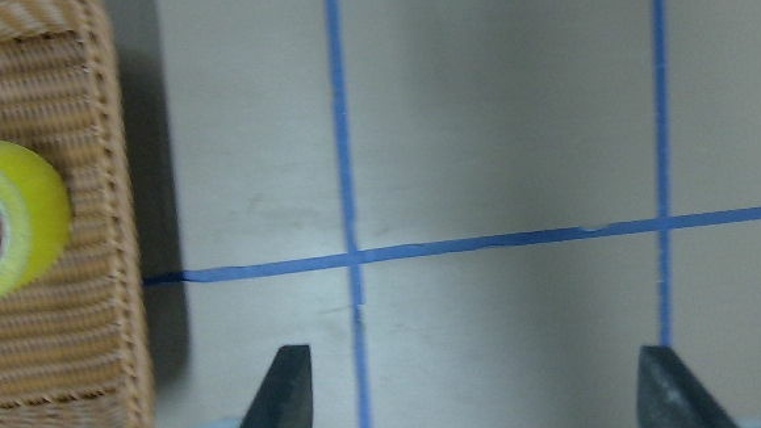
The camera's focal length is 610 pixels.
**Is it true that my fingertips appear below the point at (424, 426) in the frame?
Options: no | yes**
no

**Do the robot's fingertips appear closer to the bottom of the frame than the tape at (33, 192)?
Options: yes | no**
yes

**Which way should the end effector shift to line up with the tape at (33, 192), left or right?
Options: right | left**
left

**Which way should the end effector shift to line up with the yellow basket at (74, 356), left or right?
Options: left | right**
left

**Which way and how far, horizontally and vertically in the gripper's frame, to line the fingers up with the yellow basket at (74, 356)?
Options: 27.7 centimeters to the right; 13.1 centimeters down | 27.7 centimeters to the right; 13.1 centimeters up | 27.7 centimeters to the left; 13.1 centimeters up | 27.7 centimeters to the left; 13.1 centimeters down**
27.7 centimeters to the left; 13.1 centimeters down

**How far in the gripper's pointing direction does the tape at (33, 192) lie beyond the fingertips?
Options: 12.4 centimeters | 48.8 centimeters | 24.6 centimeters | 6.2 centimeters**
24.6 centimeters

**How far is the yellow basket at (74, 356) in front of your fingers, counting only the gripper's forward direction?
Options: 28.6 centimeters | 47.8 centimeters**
28.6 centimeters

